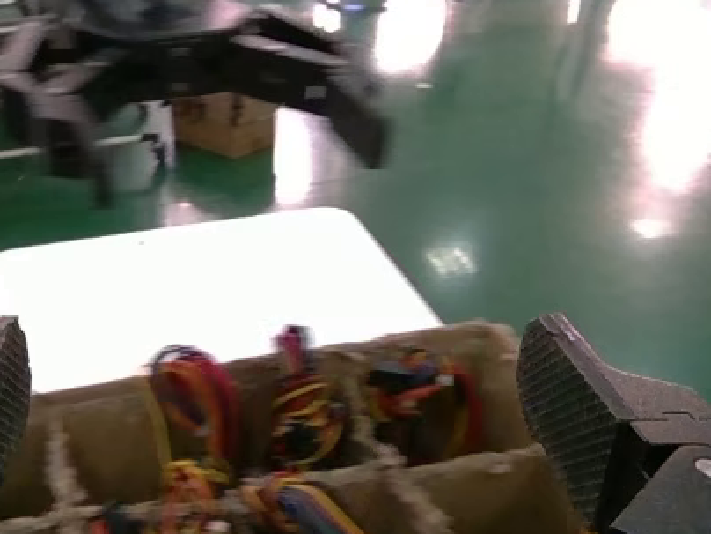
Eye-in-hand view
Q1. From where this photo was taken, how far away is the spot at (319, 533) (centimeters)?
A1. Approx. 36 cm

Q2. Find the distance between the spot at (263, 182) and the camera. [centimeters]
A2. Approx. 304 cm

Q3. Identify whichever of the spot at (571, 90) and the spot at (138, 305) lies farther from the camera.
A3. The spot at (571, 90)

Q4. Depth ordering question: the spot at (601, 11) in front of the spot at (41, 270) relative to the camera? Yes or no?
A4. No

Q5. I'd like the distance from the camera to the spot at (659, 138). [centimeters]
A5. Approx. 362 cm

